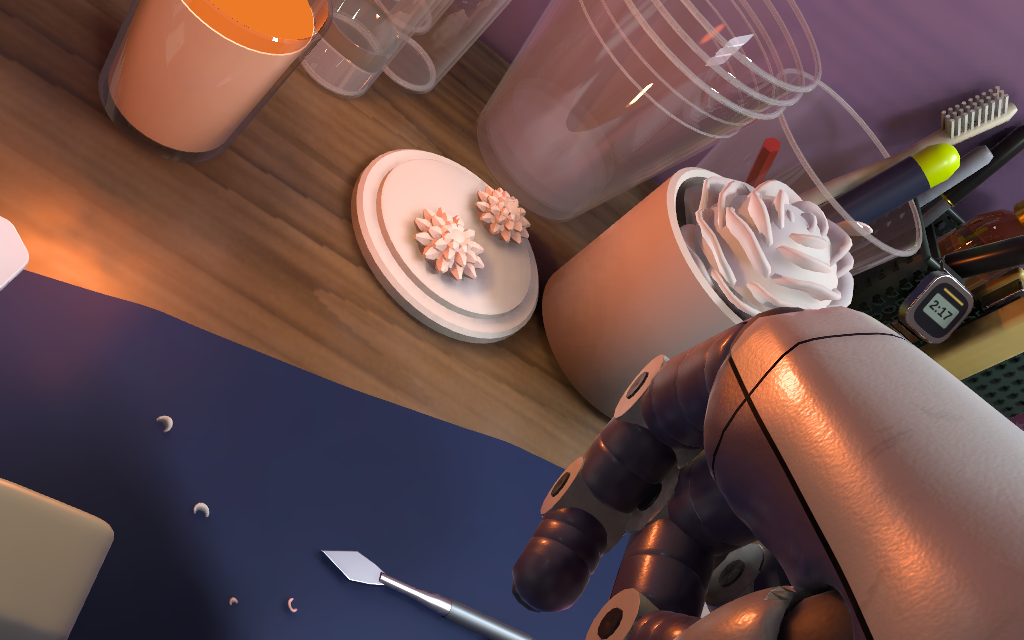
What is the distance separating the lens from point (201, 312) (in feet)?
0.855

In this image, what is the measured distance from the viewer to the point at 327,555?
245 millimetres

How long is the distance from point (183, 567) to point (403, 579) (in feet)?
0.200

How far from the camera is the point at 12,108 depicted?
10.02 inches

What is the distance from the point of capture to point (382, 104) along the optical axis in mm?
357

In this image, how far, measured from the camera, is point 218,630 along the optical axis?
220 millimetres

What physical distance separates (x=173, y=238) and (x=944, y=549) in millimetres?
229

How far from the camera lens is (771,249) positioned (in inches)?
11.92

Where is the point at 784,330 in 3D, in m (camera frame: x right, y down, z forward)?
(0.037, 0.001, 0.130)

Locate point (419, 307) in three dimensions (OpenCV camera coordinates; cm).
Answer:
(-3.0, -0.4, 30.7)

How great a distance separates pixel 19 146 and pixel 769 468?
0.219m

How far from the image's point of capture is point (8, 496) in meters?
0.181

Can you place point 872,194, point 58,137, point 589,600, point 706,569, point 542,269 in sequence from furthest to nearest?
point 872,194 > point 542,269 > point 589,600 > point 58,137 > point 706,569

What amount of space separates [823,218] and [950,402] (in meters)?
0.219

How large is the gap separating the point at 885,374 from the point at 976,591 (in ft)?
0.128

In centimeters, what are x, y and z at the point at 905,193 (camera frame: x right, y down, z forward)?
(16.3, -5.2, 39.6)

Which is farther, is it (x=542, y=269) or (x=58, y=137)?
(x=542, y=269)

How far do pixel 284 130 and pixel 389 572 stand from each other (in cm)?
15.0

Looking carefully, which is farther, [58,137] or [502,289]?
[502,289]

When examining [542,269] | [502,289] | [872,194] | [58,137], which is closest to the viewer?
[58,137]

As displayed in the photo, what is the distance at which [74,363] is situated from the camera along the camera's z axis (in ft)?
0.752

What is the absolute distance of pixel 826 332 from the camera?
127 mm
